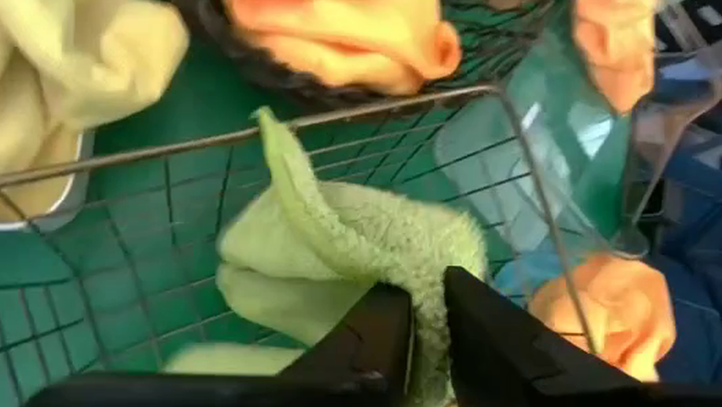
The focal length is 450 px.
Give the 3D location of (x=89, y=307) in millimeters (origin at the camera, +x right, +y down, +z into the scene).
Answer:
(-163, 63, 268)

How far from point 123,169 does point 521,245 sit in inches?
13.38

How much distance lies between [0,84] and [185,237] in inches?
5.13

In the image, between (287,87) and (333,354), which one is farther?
(287,87)

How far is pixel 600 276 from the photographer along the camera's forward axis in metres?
0.324

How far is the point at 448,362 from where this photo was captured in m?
0.092

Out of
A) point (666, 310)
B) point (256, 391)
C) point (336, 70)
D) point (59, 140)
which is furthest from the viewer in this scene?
point (666, 310)

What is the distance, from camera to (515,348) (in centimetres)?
6.4

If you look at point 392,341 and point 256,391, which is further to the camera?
point 392,341

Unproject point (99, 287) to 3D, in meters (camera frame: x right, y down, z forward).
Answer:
(-0.159, 0.051, 0.272)

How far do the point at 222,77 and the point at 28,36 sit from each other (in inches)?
5.73

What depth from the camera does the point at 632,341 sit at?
1.057ft

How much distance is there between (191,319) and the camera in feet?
0.951

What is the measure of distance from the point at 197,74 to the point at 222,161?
0.063 meters

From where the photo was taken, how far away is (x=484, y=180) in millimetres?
416

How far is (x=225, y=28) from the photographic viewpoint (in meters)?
0.237

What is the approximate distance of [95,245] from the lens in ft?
0.898

